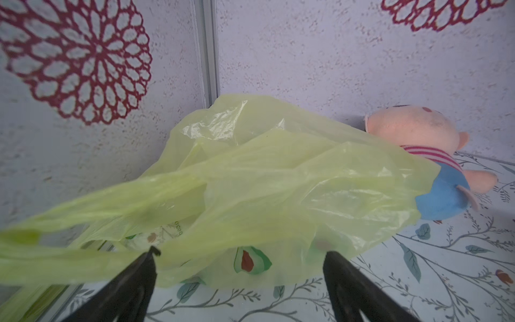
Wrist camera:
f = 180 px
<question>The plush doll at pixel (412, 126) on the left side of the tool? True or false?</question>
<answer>false</answer>
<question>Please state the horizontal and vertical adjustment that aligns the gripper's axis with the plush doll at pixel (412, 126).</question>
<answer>Right: 21.2 centimeters and up: 2.0 centimeters.</answer>
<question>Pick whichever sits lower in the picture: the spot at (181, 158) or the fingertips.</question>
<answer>The fingertips.</answer>
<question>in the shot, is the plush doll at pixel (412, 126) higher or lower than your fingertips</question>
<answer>Higher.</answer>
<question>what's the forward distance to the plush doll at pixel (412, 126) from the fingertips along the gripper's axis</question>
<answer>About 15.8 centimeters.</answer>
